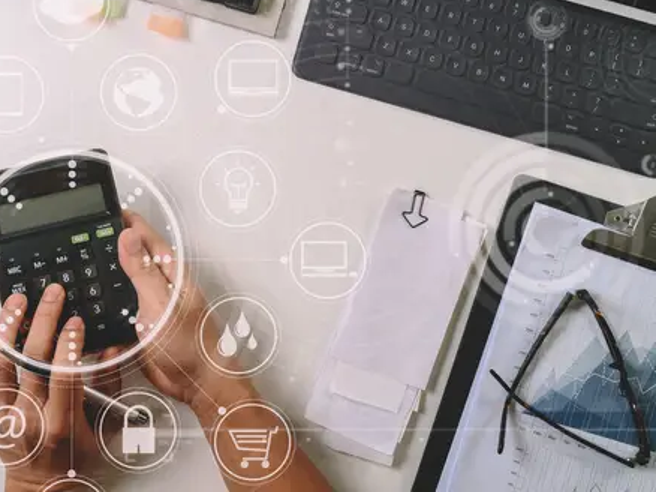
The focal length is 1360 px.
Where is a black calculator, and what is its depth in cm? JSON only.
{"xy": [62, 243], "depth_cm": 92.8}
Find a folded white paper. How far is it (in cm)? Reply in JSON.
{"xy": [408, 291], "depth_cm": 94.0}
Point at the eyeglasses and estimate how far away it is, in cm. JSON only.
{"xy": [616, 365], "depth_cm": 92.0}
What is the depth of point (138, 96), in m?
0.959
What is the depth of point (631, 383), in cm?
92.3
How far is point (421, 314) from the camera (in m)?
0.938
